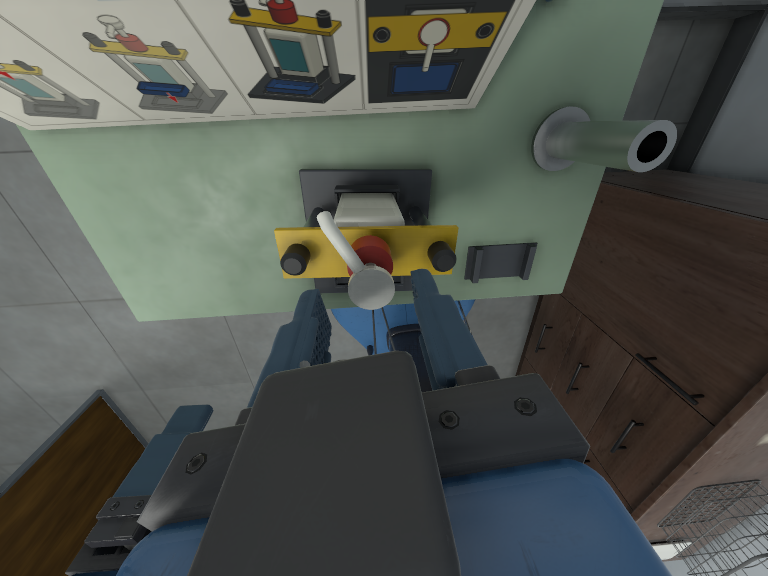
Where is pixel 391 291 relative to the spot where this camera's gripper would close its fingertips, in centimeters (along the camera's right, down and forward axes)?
(1.3, -0.5, 0.7)

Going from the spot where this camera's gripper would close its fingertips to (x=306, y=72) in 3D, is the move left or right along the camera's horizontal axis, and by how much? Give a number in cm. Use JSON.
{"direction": "left", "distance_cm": 5.1}

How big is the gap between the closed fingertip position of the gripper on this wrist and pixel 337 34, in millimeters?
177

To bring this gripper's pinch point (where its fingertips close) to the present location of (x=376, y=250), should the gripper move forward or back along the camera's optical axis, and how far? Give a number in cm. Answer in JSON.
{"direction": "forward", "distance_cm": 2.6}

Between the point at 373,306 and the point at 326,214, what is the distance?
61mm

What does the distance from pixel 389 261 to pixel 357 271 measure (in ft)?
0.121

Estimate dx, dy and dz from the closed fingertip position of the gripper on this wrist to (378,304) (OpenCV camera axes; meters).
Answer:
(0.005, 0.003, 0.012)

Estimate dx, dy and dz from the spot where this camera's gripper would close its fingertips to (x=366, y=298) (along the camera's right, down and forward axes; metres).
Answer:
(-0.002, 0.000, 0.009)

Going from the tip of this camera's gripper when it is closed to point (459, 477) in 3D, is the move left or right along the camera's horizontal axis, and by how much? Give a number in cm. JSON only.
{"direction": "right", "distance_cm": 2.4}

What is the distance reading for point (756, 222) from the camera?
1.870ft

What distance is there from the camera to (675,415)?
29.58 inches

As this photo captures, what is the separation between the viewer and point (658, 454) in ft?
2.640

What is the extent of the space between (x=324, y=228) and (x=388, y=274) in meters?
0.044

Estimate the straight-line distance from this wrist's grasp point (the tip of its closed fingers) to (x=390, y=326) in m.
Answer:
0.937

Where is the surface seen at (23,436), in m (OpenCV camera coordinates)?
(-2.197, 0.905, 1.672)

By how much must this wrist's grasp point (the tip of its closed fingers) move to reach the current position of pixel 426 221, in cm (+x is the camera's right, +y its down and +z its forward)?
(4.9, -7.0, 10.1)

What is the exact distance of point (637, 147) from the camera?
20.0cm

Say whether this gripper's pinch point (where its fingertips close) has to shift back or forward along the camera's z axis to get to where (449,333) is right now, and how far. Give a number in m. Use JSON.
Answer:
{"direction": "back", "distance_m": 0.057}

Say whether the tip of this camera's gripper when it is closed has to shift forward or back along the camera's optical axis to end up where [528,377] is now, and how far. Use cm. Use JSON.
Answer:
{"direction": "back", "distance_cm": 8.8}

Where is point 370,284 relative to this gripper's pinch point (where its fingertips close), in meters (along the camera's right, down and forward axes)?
(0.001, -0.009, 0.004)
